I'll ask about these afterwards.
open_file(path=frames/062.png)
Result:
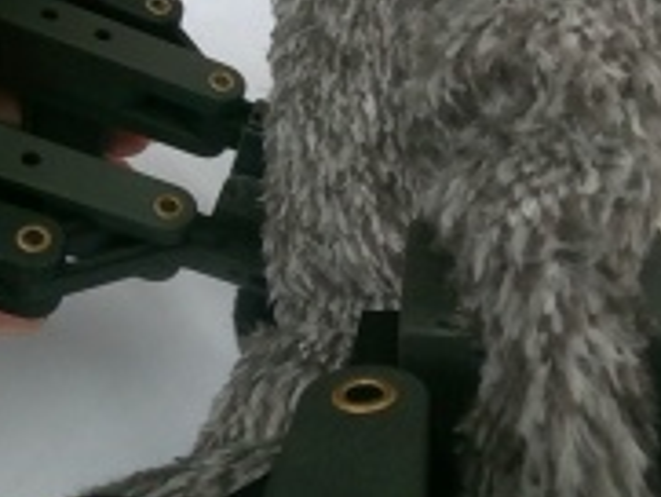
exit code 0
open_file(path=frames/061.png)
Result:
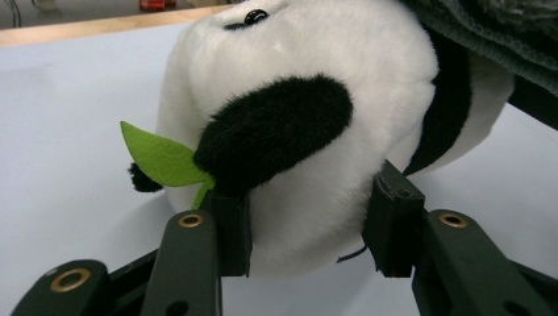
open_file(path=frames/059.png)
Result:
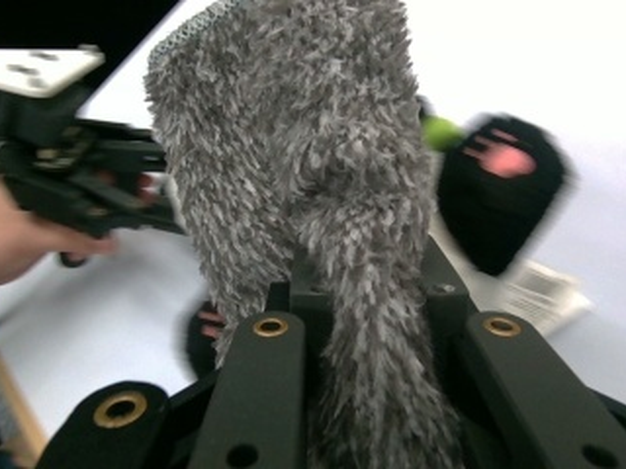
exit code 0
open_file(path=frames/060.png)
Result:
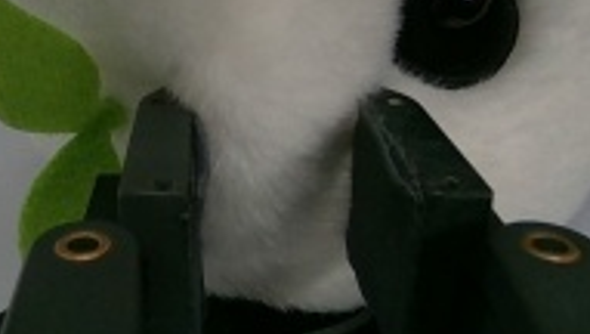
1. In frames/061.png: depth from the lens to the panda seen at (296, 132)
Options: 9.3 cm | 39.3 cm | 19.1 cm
9.3 cm
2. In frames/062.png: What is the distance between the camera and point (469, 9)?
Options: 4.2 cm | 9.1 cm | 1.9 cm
9.1 cm
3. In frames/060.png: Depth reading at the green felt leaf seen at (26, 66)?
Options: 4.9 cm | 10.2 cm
10.2 cm
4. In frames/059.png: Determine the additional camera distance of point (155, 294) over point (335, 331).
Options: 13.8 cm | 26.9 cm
26.9 cm
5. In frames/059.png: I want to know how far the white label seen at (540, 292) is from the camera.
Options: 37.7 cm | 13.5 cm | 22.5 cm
22.5 cm
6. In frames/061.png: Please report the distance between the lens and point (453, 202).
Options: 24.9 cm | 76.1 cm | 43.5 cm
24.9 cm
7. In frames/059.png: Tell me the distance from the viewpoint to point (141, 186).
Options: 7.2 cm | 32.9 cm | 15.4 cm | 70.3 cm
32.9 cm
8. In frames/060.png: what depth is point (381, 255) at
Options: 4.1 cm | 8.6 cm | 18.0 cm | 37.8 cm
8.6 cm
